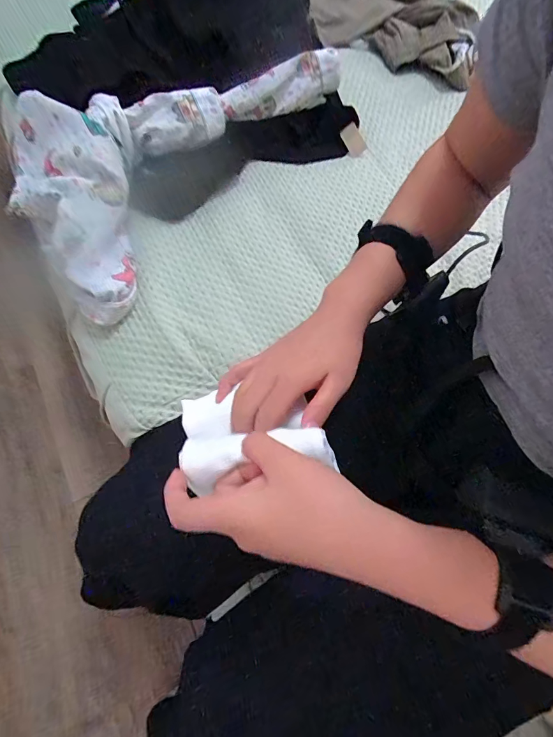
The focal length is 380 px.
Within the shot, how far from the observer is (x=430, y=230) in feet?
1.227

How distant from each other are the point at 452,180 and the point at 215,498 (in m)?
0.358

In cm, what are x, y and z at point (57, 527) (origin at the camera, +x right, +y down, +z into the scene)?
(-49.6, 36.7, 93.1)

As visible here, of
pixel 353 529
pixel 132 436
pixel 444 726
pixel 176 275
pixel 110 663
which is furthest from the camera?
pixel 110 663

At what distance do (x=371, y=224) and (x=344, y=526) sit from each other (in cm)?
29.1

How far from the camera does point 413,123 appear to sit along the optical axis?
74.9 cm

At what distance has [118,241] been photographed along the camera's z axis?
1.793 feet

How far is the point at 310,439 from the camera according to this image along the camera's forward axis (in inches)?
11.25

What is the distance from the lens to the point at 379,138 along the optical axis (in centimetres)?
73.3

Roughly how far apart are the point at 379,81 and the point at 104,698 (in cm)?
134.1

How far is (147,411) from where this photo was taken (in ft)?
1.637

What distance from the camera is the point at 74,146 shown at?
1.825 feet

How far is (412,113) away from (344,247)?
377 millimetres

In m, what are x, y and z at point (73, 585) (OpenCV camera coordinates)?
(-0.433, 0.473, 0.874)

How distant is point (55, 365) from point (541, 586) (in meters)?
1.198

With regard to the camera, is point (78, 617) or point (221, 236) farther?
point (78, 617)

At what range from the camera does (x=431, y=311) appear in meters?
0.378

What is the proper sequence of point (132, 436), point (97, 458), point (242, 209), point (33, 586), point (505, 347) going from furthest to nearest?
point (97, 458) → point (33, 586) → point (242, 209) → point (132, 436) → point (505, 347)

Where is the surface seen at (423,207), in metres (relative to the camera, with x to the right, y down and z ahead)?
(0.146, -0.158, 0.367)

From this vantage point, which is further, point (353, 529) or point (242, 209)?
point (242, 209)

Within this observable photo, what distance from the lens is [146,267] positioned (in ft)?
1.842

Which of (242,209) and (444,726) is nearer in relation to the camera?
(444,726)

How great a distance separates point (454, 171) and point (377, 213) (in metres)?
0.299
